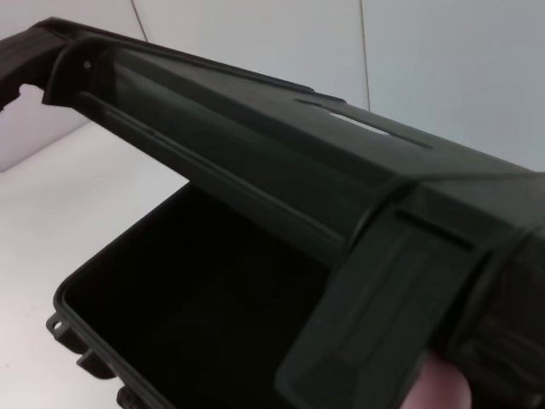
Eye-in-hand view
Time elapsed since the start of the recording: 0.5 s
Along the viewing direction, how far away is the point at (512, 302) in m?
approximately 0.101 m

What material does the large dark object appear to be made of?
It appears to be made of plastic.

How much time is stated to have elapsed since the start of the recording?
The stated elapsed time is 0.5 s.

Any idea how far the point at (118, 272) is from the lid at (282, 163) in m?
approximately 0.229 m

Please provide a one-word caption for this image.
Container

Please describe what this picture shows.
The picture shows a close view of an open black container on a white surface, with a large dark part raised above its opening and pale panels behind it.

